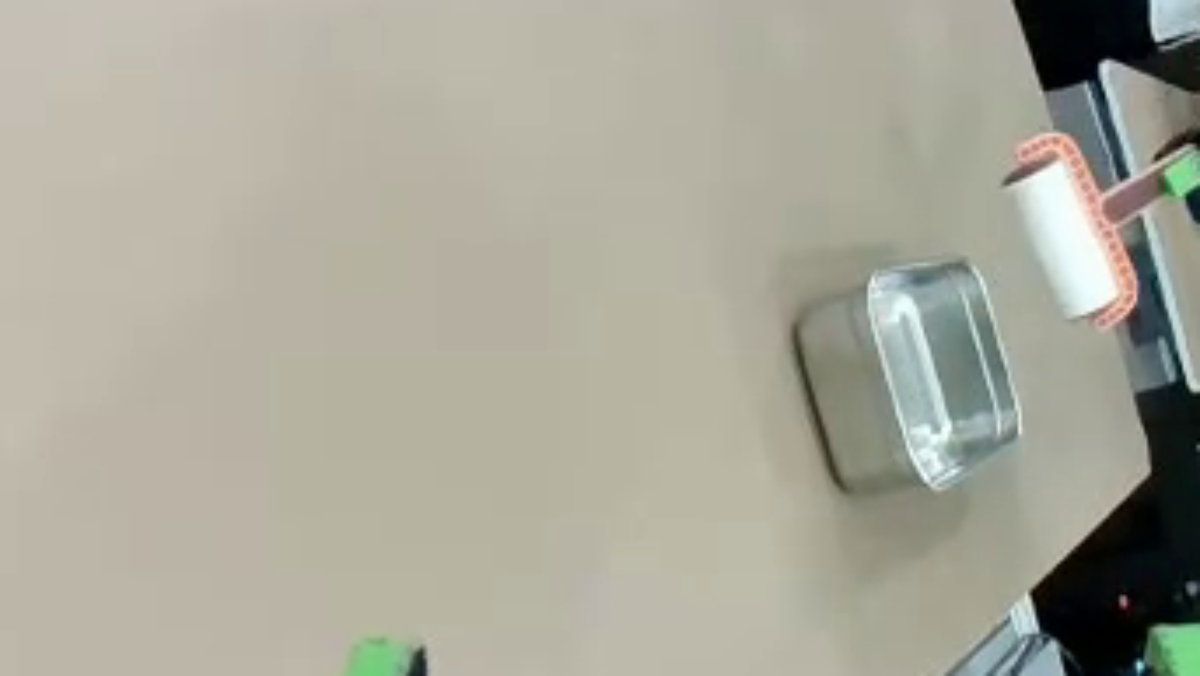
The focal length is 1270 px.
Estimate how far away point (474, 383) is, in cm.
48.7
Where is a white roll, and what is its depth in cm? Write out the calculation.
Position in the image: (1065, 239)
Endpoints: (1034, 169), (1096, 310)
Size in pixels = sqrt((1096 - 1034)**2 + (310 - 169)**2) = 154 px
Physical size ~ 10.1 cm
Depth = focal length * physical size / size in pixels = 1270 * 10.1 / 154 = 83.3 cm
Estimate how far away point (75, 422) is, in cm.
33.4
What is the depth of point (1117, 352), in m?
1.263
